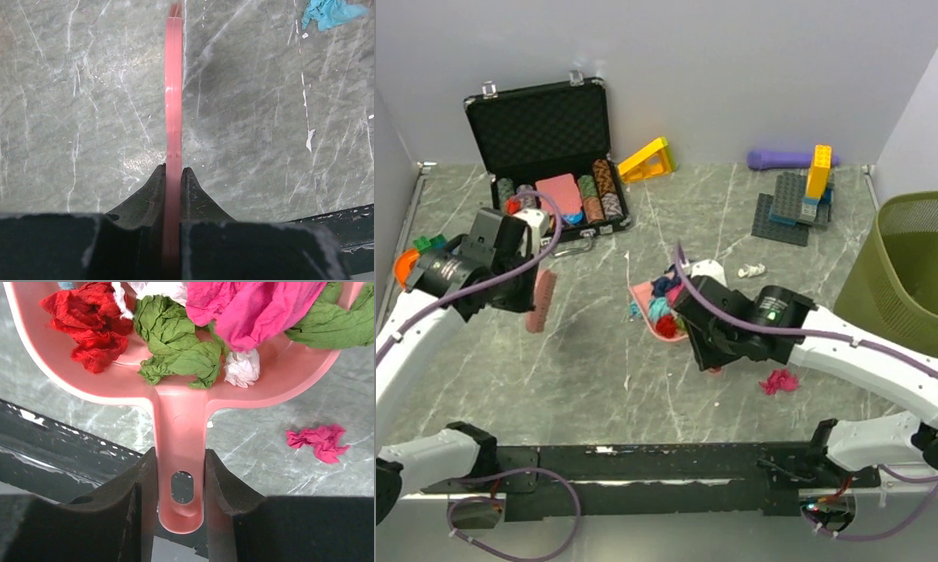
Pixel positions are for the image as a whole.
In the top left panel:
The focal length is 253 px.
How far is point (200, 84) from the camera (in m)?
0.322
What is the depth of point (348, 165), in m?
0.352
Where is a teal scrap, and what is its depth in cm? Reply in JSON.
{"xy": [331, 11], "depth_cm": 28.2}
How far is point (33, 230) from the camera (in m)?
0.033
